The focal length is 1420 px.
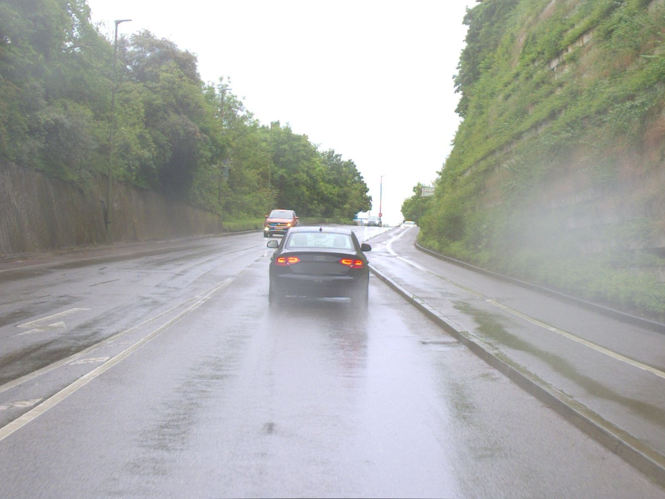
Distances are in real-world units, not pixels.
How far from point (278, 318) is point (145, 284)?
8.40 meters

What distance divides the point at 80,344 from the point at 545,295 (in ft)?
40.3

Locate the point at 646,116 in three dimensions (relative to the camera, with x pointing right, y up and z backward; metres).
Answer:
(5.90, 2.48, -26.76)

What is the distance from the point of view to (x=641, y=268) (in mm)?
25988

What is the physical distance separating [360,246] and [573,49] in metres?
20.2

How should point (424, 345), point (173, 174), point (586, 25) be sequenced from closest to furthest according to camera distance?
point (424, 345)
point (586, 25)
point (173, 174)

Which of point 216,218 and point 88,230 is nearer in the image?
point 88,230

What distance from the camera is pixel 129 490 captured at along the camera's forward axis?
323 inches

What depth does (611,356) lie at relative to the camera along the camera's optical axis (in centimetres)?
1591

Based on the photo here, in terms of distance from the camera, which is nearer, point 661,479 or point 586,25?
point 661,479

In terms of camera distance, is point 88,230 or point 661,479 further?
point 88,230

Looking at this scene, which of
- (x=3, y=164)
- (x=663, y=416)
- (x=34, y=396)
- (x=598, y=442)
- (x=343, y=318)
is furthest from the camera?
(x=3, y=164)

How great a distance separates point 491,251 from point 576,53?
252 inches

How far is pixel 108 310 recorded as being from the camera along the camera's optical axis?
22.1 meters

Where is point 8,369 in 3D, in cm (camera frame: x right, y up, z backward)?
(-314, -116, -1378)

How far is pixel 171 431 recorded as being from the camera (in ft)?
33.6

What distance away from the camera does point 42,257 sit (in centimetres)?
3881

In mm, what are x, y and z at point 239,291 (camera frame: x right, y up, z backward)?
(-1825, -824, -27892)

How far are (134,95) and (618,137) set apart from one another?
3000 cm

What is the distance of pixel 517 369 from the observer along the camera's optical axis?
14.7m

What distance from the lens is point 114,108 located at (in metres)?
52.3

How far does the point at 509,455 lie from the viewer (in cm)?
955

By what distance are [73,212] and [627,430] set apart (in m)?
36.3
